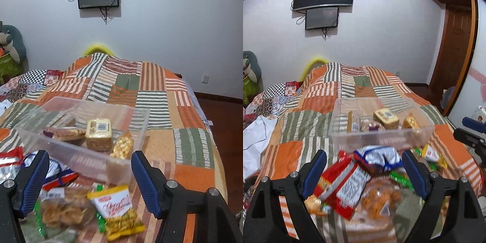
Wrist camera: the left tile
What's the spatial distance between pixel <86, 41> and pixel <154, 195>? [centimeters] Roughly 163.4 cm.
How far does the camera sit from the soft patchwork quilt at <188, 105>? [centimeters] I'd say 53.7 cm.
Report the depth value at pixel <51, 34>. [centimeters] 134.0 cm or so.
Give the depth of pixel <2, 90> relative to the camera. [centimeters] Its depth is about 90.5 cm.
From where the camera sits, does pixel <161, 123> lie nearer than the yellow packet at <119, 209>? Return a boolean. False
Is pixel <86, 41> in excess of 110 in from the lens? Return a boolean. False
